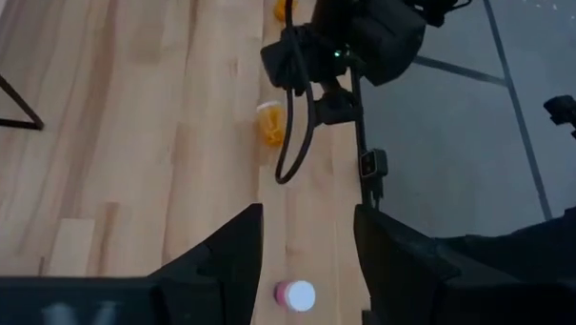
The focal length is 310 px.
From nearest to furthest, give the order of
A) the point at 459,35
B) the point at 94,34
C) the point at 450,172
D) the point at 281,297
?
the point at 281,297, the point at 94,34, the point at 450,172, the point at 459,35

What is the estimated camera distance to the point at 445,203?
177.4 centimetres

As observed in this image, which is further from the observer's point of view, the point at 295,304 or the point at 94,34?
the point at 94,34

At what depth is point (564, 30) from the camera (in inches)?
114.34

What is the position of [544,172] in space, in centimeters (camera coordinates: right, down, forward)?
(179.2, 6.7, 215.2)

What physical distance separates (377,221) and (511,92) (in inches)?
112.33

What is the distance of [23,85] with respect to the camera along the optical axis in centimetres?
45.1

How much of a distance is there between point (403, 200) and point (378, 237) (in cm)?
172.1

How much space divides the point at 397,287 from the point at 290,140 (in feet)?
1.641

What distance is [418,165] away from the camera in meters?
1.796

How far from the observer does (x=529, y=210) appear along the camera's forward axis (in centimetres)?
198.8

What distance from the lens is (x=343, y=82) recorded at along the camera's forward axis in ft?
2.165

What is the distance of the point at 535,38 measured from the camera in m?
2.701

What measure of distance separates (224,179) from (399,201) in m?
1.378

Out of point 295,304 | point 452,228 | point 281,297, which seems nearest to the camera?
point 295,304

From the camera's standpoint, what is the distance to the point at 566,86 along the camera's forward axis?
2.600m

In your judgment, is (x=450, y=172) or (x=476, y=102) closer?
(x=450, y=172)

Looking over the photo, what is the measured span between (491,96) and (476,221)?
997 millimetres

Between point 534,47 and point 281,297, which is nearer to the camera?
point 281,297

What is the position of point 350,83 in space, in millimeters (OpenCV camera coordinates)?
(135, -170, 667)

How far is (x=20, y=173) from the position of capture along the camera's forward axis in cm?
41.3

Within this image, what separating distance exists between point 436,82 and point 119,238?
2.171 m

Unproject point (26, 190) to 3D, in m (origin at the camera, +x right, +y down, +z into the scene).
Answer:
(-0.355, 0.037, 0.409)
